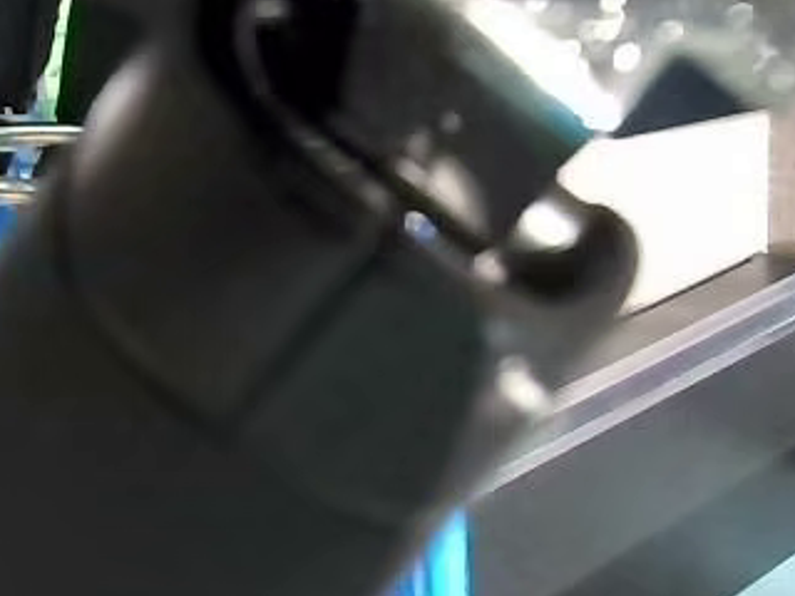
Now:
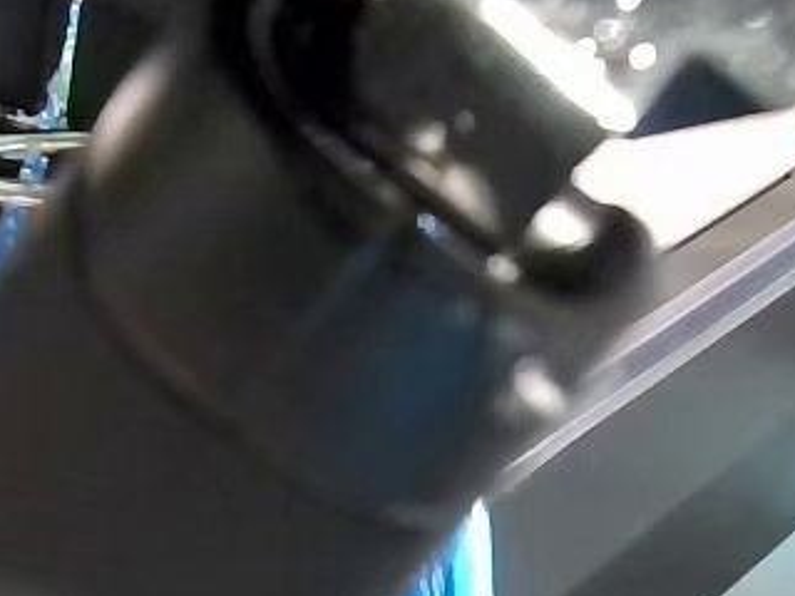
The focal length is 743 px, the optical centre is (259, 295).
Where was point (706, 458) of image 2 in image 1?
[640, 519]
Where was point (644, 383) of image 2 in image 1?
[584, 436]
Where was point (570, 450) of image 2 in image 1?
[505, 492]
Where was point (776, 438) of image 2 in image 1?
[711, 509]
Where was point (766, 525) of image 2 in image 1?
[694, 594]
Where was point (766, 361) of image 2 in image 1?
[706, 431]
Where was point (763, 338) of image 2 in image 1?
[704, 409]
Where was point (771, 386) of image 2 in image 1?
[709, 456]
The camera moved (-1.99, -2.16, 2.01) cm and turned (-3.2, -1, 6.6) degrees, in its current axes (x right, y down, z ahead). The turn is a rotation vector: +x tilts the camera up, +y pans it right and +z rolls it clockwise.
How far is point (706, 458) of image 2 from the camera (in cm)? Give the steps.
Match in image 1: (640, 519)
Lens distortion: small
Corrected for the turn = (640, 519) rotated by (3.2, 1, -6.6) degrees = (672, 431)
Disparity in x = 672 - 706 = -34 px
Pixels from centre = 672 - 259 = 413 px
Depth = (focal length · move right - pixels from centre · move ahead) / disparity = (743 · (-1.99) - 413 · 2.01) / (-34) = (-1478.57 - 830.13) / (-34) = -2308.7 / (-34) = 67.9 cm
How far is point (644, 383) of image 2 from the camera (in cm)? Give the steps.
Match in image 1: (584, 436)
Lens distortion: small
Corrected for the turn = (584, 436) rotated by (3.2, 1, -6.6) degrees = (609, 356)
Disparity in x = 609 - 644 = -35 px
Pixels from centre = 609 - 259 = 350 px
Depth = (focal length · move right - pixels from centre · move ahead) / disparity = (743 · (-1.99) - 350 · 2.01) / (-35) = (-1478.57 - 703.5) / (-35) = -2182.07 / (-35) = 62.3 cm
